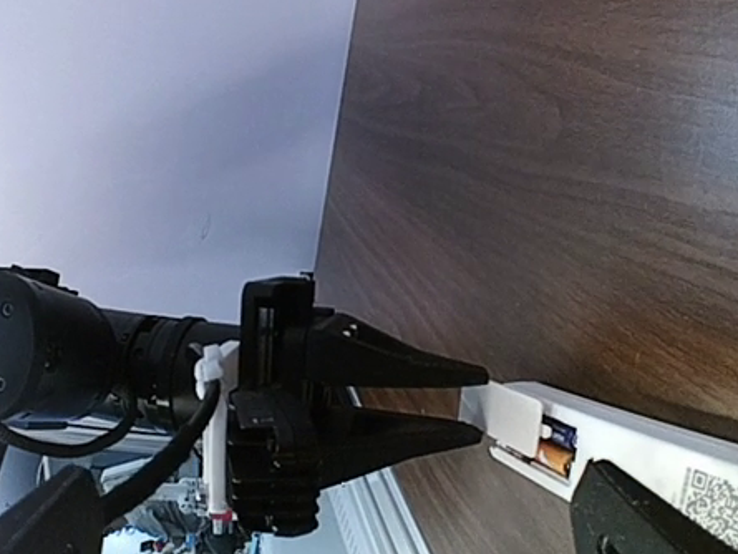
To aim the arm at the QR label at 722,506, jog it 4.1 inches to the right and 1.3 inches down.
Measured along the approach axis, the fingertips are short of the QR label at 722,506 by 0.3 inches.
